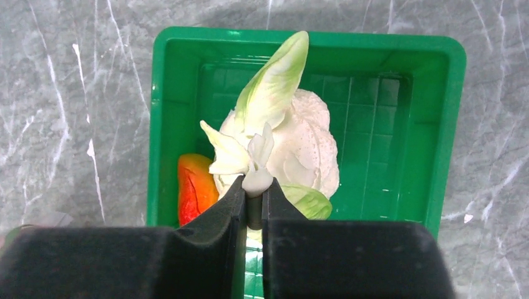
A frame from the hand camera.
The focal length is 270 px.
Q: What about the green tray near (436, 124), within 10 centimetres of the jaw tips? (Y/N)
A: N.
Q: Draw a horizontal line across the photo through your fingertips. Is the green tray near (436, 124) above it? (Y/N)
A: Y.
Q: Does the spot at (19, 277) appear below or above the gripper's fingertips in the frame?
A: Below.
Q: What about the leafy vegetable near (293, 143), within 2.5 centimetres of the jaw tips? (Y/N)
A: N.
